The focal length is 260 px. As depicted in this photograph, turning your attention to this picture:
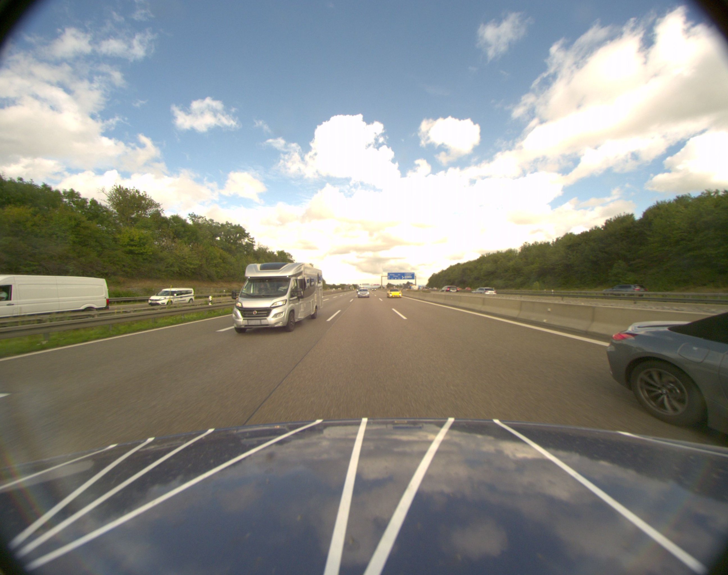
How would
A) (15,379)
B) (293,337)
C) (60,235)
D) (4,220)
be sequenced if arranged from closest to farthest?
(15,379)
(293,337)
(4,220)
(60,235)

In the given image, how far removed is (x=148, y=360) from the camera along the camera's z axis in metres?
6.51

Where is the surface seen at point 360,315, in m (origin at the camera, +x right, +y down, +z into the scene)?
(-0.29, 1.51, 15.11)

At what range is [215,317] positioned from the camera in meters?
16.3

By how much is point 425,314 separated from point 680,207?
6788cm

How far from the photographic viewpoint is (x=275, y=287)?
40.5ft

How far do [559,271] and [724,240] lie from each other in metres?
33.8

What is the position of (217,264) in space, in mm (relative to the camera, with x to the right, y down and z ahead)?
(-29606, -5218, 51207)

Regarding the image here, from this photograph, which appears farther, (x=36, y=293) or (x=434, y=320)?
(x=36, y=293)

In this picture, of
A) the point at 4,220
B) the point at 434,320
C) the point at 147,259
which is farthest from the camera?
the point at 147,259

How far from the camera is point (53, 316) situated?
1304 centimetres

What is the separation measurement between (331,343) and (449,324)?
5.06m

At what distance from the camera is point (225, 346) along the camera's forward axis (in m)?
7.97

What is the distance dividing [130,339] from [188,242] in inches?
1904

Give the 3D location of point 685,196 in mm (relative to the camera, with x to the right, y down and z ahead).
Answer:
(64942, -19072, 51920)

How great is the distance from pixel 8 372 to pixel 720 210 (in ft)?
214

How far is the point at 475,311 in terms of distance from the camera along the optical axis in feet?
48.8

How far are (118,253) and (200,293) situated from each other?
1291cm

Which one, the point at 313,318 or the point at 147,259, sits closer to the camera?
the point at 313,318

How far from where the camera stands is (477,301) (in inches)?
600

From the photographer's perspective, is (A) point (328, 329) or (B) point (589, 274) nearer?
(A) point (328, 329)

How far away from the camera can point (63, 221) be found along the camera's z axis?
25.0 meters

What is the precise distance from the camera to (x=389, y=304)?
22612 mm
